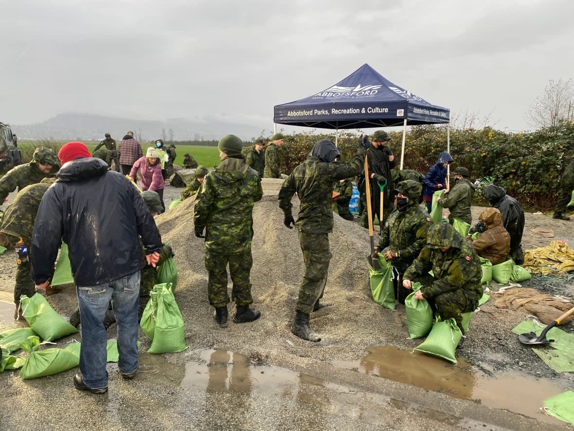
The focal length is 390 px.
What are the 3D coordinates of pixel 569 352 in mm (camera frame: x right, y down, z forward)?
(2690, 1302, 3707)

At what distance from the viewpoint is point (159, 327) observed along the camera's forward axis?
3.35 metres

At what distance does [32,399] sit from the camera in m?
2.81

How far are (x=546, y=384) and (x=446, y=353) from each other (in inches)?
31.6

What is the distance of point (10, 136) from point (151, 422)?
56.3ft

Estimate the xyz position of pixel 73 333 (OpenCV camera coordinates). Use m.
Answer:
(-2.08, 1.15, 3.79)

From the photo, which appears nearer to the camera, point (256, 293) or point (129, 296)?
point (129, 296)

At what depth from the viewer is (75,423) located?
258cm

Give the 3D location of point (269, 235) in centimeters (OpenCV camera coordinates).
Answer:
(-27, 32, 612)

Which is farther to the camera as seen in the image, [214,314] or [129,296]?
[214,314]

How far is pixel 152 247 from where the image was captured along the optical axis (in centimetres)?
297

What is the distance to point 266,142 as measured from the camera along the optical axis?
11.8m

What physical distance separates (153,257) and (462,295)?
2781 mm

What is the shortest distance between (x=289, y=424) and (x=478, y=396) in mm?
1528

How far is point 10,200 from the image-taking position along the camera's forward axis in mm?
11086

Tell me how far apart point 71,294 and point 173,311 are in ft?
6.87

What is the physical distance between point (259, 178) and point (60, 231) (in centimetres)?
193

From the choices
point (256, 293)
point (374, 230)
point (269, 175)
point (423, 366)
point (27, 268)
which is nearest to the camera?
point (423, 366)

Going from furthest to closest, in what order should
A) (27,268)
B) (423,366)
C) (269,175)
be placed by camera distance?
1. (269,175)
2. (27,268)
3. (423,366)

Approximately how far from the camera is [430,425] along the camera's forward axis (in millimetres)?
2652

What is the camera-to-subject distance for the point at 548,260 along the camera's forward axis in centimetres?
602

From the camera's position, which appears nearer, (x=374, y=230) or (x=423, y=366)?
(x=423, y=366)

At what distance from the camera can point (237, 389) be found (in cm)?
301
